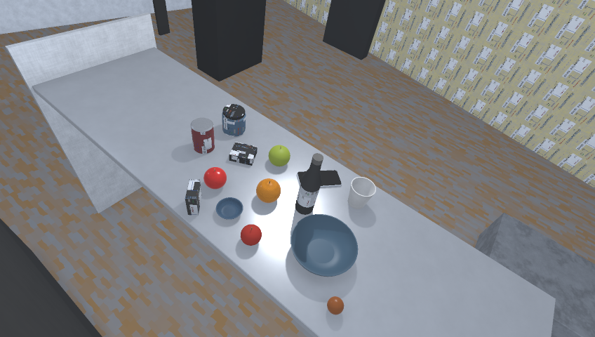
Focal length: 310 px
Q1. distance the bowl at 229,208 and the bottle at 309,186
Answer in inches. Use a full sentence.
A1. A string stretched from the bowl at 229,208 to the bottle at 309,186 would measure 10.4 in.

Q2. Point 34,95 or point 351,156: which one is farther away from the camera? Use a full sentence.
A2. When point 34,95 and point 351,156 are compared by camera distance, the farther is point 351,156.

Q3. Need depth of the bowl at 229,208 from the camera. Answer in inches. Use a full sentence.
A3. The range from the camera to the bowl at 229,208 is 37.6 in.

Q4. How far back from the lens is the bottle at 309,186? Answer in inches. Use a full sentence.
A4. Judging by eye, the bottle at 309,186 is 34.9 in from the camera.

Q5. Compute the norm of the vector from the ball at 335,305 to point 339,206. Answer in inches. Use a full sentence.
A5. A straight line from the ball at 335,305 to point 339,206 would be 13.4 in long.

